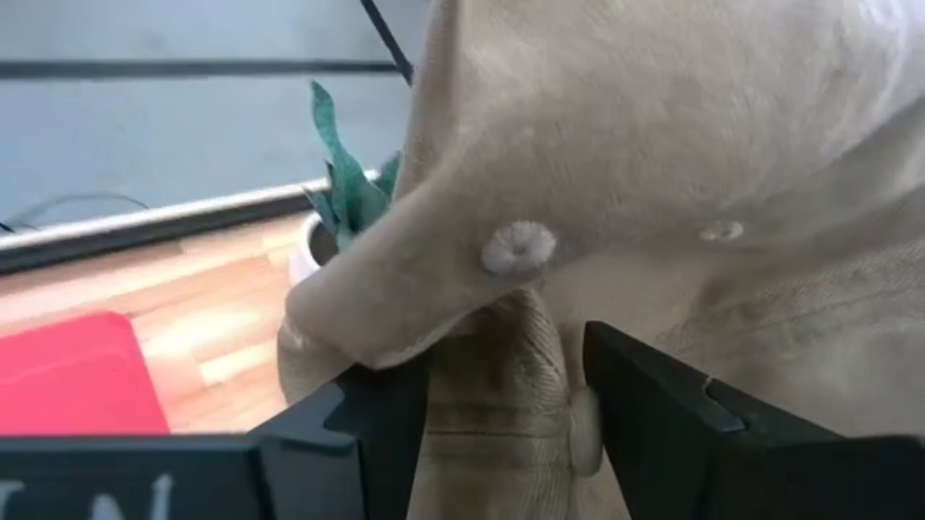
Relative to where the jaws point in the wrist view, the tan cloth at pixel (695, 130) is 0.05 m up.
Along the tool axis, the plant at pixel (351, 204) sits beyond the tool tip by 0.32 m.
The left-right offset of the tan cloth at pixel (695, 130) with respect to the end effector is 0.02 m to the right.
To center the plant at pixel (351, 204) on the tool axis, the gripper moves 0.11 m to the left and 0.04 m down.
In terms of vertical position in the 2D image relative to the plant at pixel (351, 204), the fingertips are further down.
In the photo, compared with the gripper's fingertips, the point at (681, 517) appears lower.
